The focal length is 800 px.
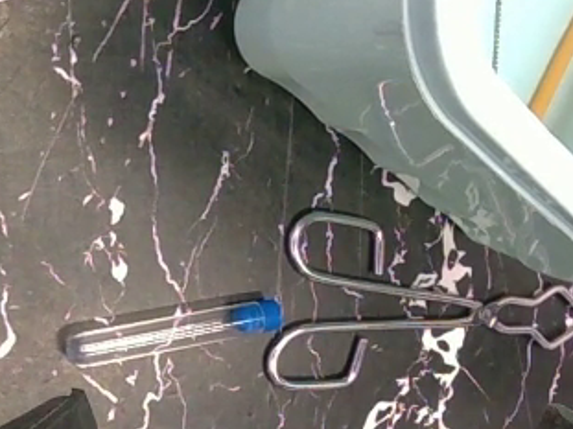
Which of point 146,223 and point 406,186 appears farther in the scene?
point 406,186

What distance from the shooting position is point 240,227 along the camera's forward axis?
316 mm

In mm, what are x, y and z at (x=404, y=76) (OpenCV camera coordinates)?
(29, -34, 201)

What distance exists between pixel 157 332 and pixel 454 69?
0.17 meters

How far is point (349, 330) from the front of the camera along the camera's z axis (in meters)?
0.35

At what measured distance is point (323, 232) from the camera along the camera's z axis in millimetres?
337

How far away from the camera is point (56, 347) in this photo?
0.28 m

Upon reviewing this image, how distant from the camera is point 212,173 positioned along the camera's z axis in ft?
1.01

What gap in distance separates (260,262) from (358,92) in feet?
0.34

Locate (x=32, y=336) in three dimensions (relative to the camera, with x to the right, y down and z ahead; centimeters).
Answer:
(-8.8, 4.3, 27.8)

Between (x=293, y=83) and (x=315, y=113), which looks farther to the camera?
(x=315, y=113)

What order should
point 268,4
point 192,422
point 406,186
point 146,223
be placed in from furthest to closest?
1. point 406,186
2. point 192,422
3. point 146,223
4. point 268,4

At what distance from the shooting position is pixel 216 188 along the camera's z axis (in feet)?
1.01

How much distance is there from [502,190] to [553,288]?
20.3 centimetres

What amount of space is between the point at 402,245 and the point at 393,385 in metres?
0.07

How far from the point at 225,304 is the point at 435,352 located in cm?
12.0

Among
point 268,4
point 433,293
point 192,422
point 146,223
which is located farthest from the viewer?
point 433,293

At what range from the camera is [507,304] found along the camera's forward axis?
15.82 inches

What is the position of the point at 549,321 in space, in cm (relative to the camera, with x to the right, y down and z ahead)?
(14.3, 5.8, 42.2)

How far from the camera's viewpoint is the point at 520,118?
0.600ft

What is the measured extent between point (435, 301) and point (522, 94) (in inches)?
4.17

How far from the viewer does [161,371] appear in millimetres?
306

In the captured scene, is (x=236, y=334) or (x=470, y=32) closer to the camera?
(x=470, y=32)
